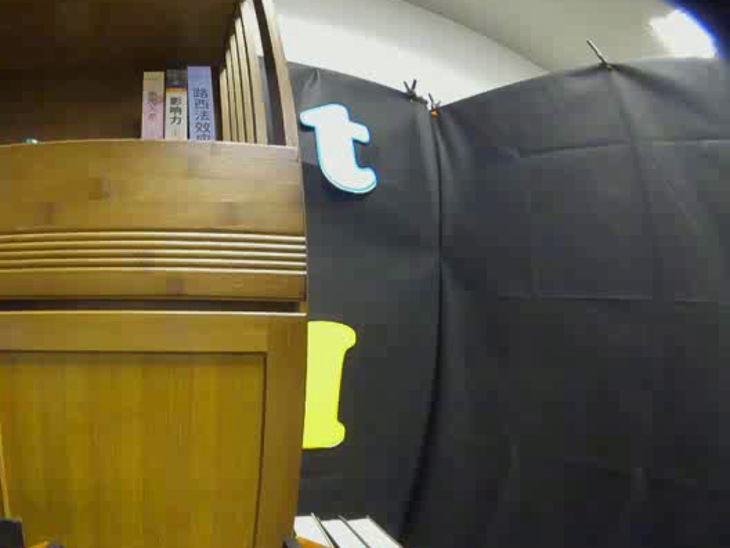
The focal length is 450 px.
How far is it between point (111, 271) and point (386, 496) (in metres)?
1.05

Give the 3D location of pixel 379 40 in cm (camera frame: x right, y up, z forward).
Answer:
(15.3, 90.5, 137.2)

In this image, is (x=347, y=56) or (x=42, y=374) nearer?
(x=42, y=374)

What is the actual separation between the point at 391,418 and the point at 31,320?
0.97 meters

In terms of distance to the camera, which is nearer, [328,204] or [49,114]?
[49,114]

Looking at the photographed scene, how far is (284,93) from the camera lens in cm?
41.5

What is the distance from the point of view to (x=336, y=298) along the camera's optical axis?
1.04 metres

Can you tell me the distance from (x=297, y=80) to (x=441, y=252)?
0.65 m

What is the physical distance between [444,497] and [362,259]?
2.368ft

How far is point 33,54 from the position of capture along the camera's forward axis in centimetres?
55.4

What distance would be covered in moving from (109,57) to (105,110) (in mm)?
124

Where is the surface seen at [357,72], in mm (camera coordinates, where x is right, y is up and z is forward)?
(45, 697, 1266)

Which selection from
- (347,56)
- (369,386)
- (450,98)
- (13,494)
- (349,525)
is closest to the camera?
(13,494)

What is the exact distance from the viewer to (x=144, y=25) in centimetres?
58.7

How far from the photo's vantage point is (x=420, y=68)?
1.42m

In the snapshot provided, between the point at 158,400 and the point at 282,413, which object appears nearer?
the point at 158,400

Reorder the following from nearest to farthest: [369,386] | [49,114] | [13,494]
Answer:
1. [13,494]
2. [49,114]
3. [369,386]

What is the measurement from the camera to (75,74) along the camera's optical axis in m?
0.66

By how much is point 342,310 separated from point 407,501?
627 millimetres

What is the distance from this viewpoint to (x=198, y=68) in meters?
0.61

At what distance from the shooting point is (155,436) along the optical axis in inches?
11.12

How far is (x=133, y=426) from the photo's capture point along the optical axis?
0.28 meters

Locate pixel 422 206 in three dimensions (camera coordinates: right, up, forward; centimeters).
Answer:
(17.1, 21.0, 123.8)
